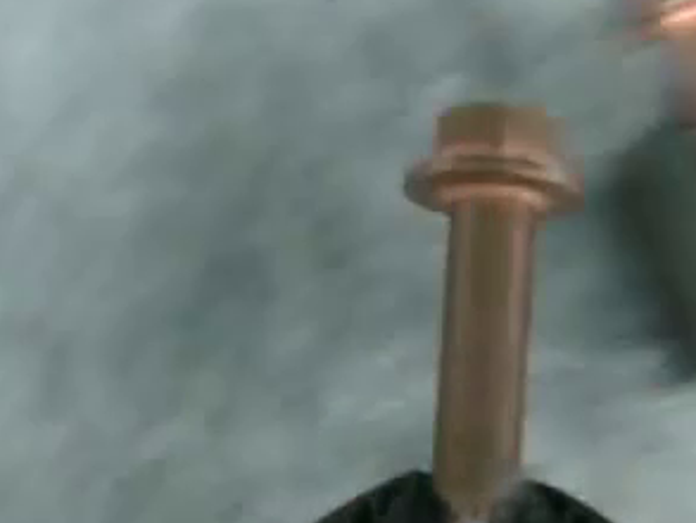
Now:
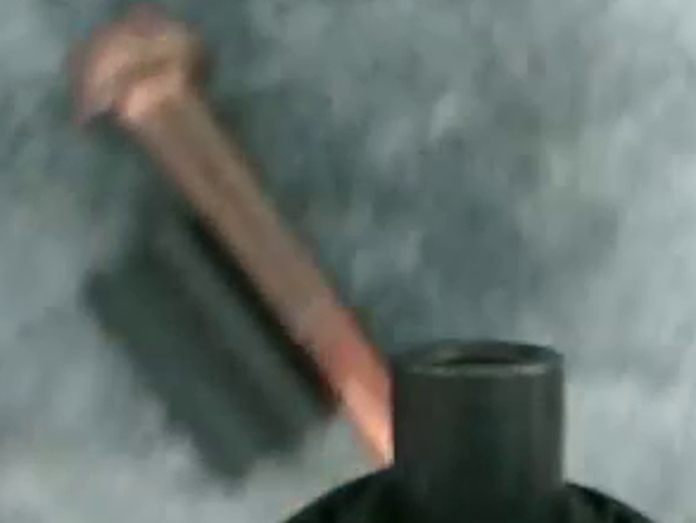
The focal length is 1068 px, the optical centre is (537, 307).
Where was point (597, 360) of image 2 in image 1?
out of view
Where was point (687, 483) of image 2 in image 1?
out of view
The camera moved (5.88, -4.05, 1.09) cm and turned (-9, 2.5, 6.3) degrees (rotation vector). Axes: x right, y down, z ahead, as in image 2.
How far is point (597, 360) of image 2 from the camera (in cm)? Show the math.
Match in image 1: out of view, so can't triangulate
Depth: about 15.4 cm
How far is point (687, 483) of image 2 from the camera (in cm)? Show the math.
Match in image 1: out of view, so can't triangulate
Depth: about 15.6 cm
